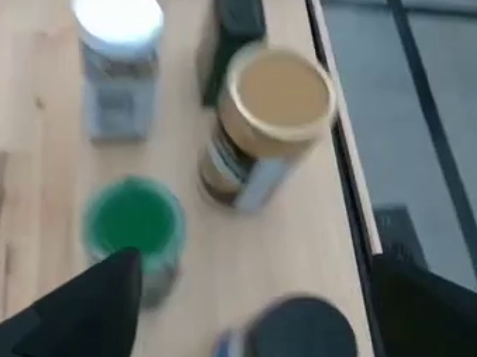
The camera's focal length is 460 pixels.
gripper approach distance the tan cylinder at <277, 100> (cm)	14
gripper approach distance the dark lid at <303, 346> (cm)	5
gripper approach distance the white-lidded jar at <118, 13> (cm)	16
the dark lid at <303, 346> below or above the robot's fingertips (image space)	below
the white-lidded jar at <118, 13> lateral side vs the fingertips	left
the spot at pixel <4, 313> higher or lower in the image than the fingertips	lower
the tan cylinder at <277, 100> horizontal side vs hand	right
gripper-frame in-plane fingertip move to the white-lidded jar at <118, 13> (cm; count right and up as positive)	[-6, 6]
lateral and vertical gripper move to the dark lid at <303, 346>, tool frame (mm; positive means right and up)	[24, -64]
